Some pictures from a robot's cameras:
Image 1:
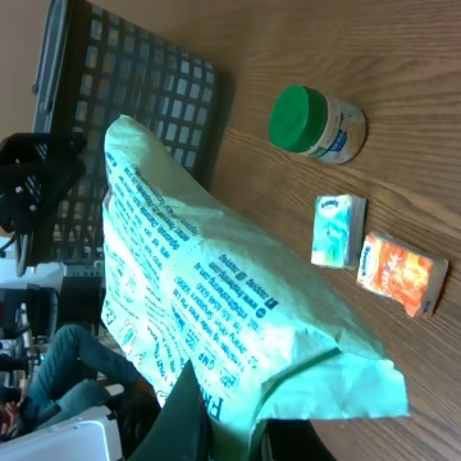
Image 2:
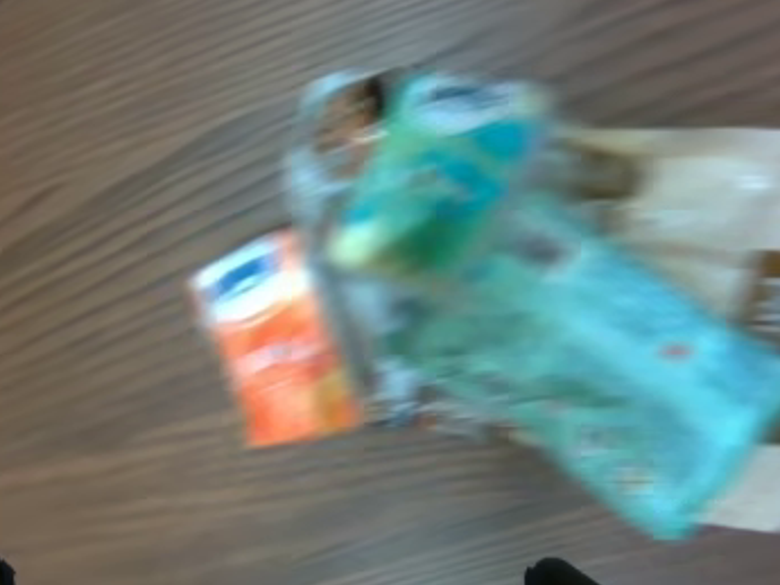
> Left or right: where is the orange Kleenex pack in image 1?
right
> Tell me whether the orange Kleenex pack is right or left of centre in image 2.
left
